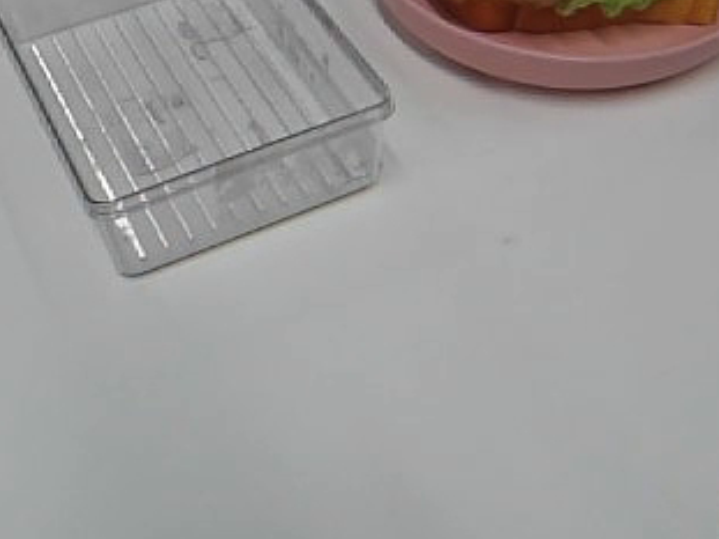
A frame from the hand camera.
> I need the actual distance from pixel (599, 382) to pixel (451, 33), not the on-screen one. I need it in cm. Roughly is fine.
19 centimeters
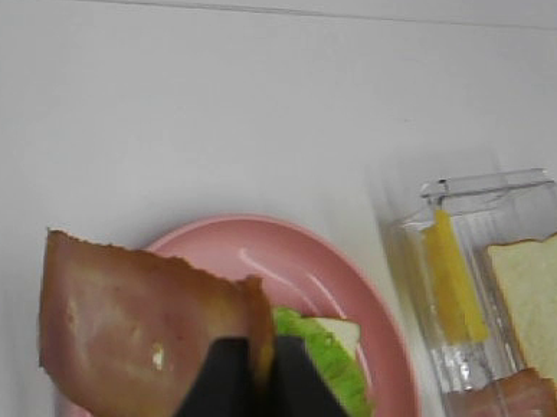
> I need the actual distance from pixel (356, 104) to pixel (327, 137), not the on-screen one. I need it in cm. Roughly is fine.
4 centimeters
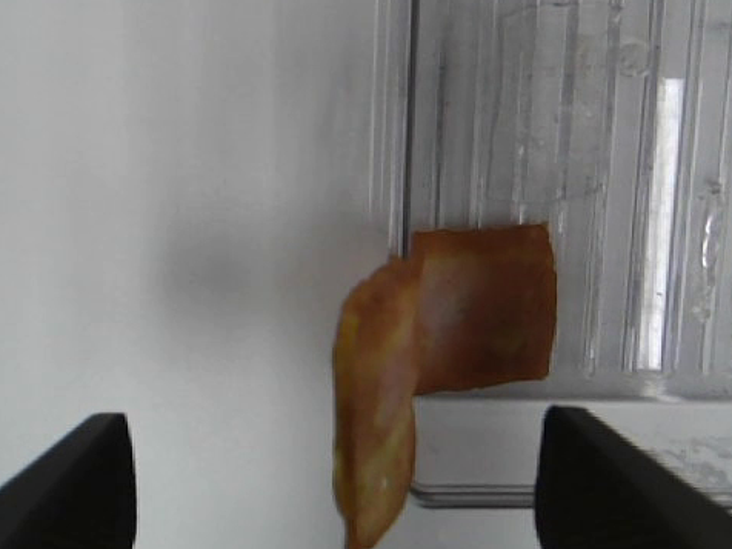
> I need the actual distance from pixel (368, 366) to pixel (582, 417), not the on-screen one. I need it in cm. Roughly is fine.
3 centimeters
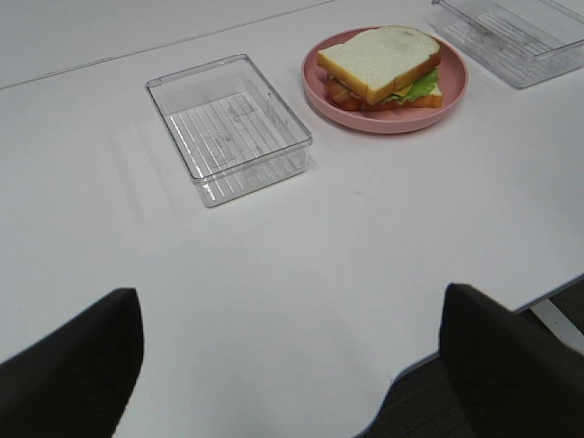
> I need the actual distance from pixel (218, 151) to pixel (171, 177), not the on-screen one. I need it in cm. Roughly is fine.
6 centimeters
